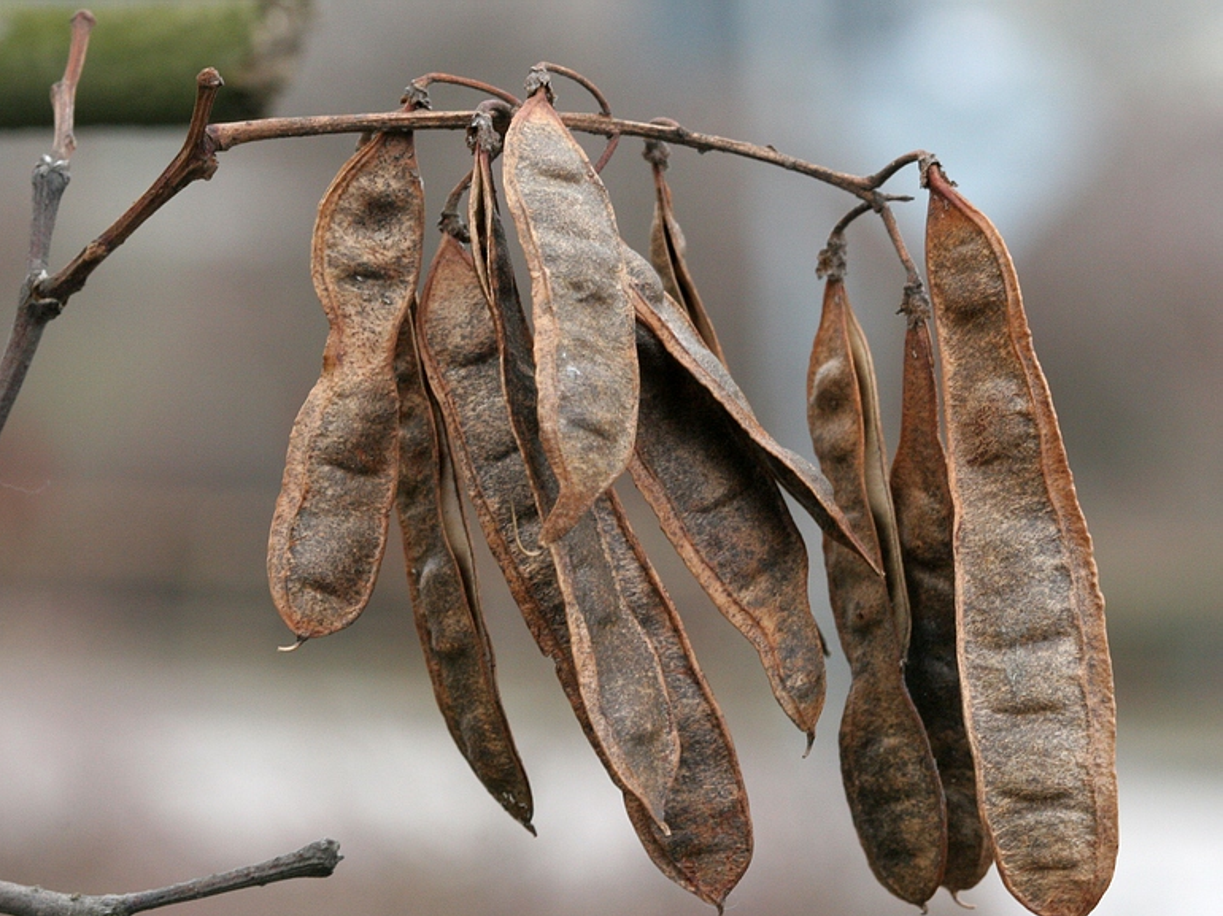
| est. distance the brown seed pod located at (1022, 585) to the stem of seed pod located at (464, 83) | 87 mm |
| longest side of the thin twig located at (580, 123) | 78 mm |
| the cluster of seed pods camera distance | 200 mm |
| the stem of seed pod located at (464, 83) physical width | 1 mm |
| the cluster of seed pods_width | 102 mm |
